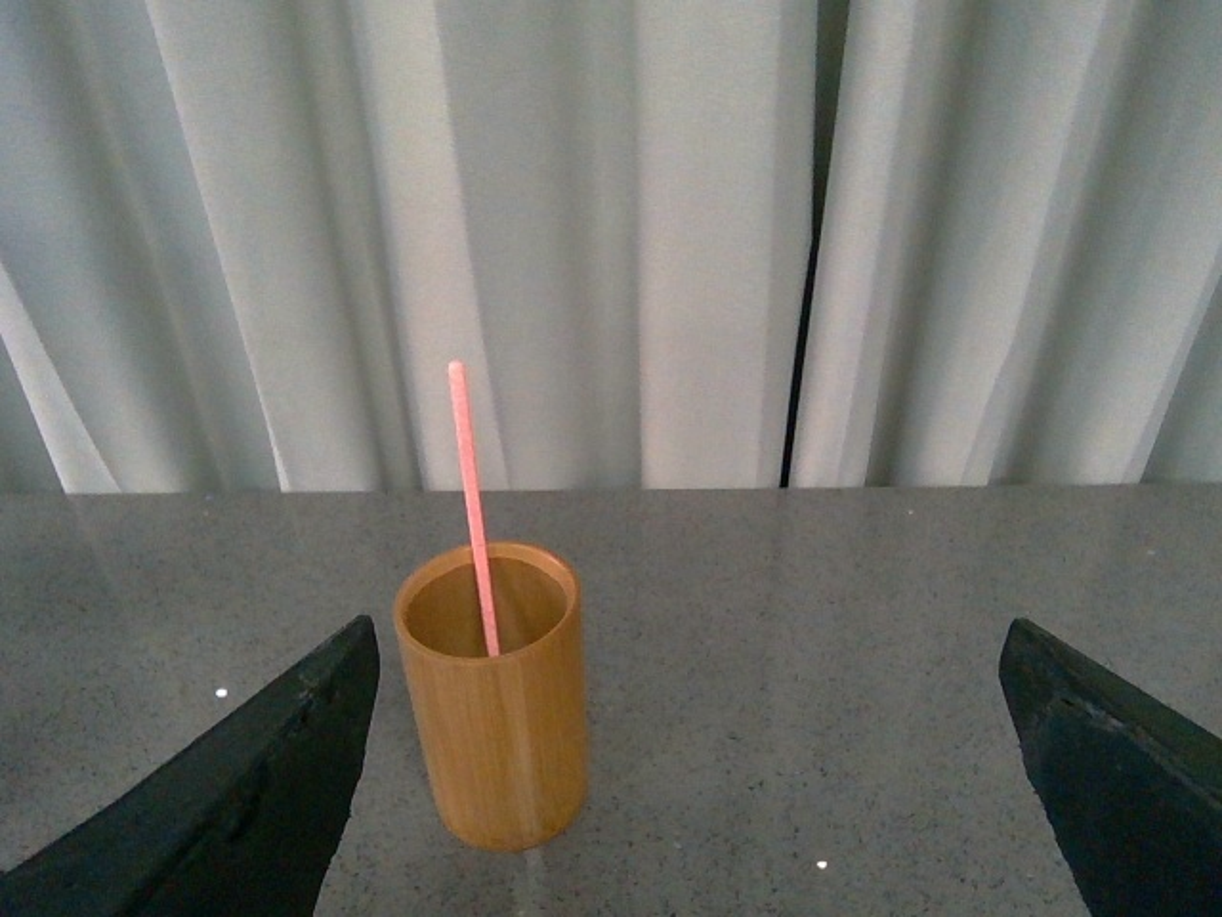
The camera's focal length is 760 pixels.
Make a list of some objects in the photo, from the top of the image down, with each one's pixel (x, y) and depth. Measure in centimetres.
- white curtain: [245, 243], 53.4 cm
- pink straw: [457, 371], 35.3 cm
- brown cup: [503, 738], 32.1 cm

